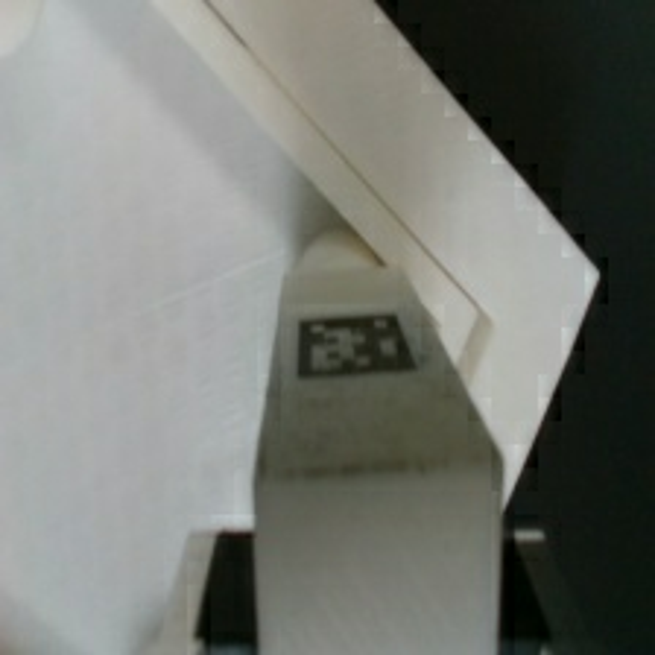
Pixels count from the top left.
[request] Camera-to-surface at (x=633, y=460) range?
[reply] 157 millimeters
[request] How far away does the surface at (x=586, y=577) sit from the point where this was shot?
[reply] 163 millimeters
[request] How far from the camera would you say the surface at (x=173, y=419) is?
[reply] 149 millimeters
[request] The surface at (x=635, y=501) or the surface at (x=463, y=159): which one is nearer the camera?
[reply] the surface at (x=463, y=159)
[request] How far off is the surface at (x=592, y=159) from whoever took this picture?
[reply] 142 millimeters
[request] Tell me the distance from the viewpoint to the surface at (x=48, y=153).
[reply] 135 millimeters
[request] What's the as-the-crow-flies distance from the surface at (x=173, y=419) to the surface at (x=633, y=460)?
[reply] 154 millimeters
